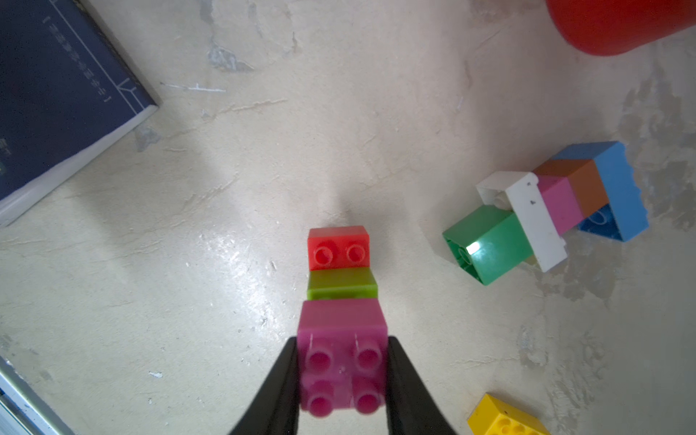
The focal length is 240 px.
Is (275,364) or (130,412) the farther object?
(130,412)

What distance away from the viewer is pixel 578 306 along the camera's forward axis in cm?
21.3

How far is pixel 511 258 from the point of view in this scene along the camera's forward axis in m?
0.162

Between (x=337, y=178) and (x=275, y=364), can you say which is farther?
(x=337, y=178)

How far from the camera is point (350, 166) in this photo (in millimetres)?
176

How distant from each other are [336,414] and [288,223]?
0.165 m

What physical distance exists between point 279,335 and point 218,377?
6.0 centimetres

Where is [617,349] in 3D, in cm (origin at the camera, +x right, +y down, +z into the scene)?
(25.2, 11.5, 22.5)

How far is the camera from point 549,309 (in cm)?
21.2

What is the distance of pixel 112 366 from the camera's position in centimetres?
18.7

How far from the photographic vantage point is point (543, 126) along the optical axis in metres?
0.181

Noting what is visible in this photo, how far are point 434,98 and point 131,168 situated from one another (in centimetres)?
21.1

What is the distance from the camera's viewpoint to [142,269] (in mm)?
176

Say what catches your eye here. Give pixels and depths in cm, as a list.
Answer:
- pink brick [340,319]: 9.0 cm
- dark blue book [56,94]: 14.4 cm
- green brick [489,245]: 15.9 cm

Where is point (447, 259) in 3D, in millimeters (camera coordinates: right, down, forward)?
(82, 33, 195)

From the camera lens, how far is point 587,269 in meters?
0.207

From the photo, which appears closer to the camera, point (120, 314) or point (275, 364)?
point (275, 364)

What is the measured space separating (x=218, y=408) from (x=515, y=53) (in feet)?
1.121
